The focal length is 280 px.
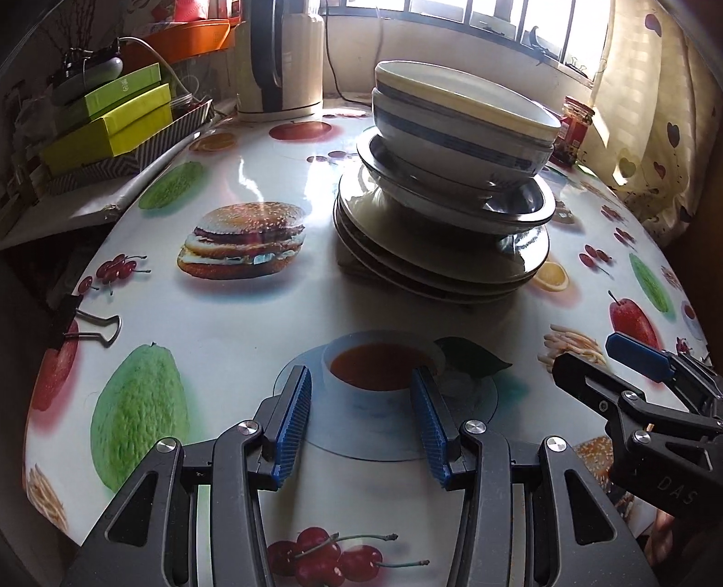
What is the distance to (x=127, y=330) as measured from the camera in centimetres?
13.1

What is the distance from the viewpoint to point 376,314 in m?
0.153

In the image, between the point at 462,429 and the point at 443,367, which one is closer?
the point at 462,429

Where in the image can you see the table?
(250, 324)

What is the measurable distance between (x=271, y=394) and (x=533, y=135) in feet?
0.559

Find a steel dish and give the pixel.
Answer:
[507,205]

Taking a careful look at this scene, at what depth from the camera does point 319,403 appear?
12.1 centimetres

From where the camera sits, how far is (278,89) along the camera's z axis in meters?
0.313

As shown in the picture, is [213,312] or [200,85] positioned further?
[200,85]

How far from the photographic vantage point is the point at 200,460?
0.063 m

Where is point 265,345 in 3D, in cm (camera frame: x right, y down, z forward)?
(-4.9, 2.6, 13.7)

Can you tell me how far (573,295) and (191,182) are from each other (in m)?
0.361

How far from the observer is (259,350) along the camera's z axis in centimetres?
13.4

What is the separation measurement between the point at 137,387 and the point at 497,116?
21.9 cm

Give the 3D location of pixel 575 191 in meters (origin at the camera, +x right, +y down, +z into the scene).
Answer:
(0.322, -0.157, 0.313)

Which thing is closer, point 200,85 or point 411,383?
point 411,383

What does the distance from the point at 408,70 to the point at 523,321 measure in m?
0.177

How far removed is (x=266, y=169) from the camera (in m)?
0.246

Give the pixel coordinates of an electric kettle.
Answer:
(278, 63)

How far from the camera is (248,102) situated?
1.080 feet

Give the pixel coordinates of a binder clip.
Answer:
[90,324]
